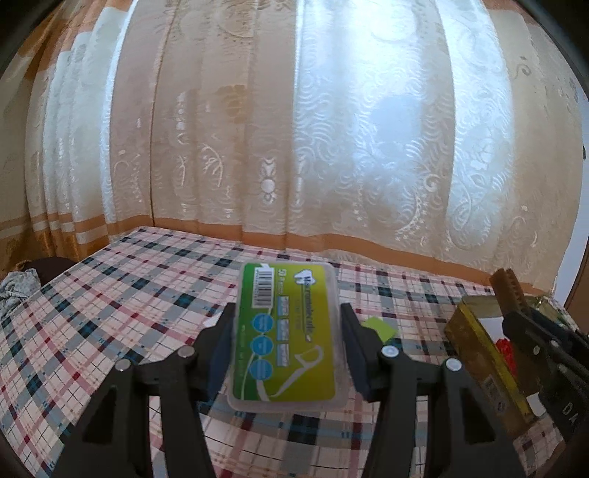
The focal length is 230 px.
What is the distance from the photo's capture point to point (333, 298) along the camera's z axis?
0.109m

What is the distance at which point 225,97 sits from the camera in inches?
12.26

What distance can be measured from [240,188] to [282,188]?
77 millimetres

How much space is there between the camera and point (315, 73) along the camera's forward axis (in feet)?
0.830

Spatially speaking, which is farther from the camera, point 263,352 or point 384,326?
point 384,326

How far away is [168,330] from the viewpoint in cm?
20.6

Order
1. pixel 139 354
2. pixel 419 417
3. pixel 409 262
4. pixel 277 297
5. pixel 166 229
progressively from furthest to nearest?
pixel 166 229 → pixel 409 262 → pixel 139 354 → pixel 419 417 → pixel 277 297

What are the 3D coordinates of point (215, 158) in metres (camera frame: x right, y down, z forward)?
(-0.129, -0.167, 0.363)

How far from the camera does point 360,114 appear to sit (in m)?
0.311

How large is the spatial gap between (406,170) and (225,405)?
0.381 meters

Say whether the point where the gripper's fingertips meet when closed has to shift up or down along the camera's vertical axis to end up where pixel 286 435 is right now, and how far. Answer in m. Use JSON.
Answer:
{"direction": "down", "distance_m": 0.100}

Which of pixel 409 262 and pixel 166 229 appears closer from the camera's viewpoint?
pixel 409 262

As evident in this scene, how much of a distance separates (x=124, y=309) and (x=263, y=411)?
0.776 ft

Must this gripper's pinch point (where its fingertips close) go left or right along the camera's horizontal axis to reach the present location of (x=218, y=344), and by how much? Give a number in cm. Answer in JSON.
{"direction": "left", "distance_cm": 2.7}

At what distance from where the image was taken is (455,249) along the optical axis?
336 mm

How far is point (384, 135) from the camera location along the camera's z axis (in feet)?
1.009

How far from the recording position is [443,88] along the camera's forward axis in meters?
0.213

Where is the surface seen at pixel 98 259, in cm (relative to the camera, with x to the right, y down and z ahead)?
(-34.9, 1.4, 30.5)

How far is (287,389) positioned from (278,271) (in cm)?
5.9

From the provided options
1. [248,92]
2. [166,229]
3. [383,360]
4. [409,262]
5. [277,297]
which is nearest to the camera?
[383,360]

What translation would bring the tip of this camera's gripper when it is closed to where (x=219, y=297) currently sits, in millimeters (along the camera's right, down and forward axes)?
(-86, 23, 138)

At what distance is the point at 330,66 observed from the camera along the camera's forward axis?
0.252 metres

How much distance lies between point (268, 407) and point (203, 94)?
439 millimetres

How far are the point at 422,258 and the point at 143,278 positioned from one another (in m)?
0.462

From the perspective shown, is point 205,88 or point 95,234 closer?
point 205,88

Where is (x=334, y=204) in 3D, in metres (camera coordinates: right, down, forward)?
(0.080, -0.080, 0.374)

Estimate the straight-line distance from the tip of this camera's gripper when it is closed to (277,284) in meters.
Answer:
0.027
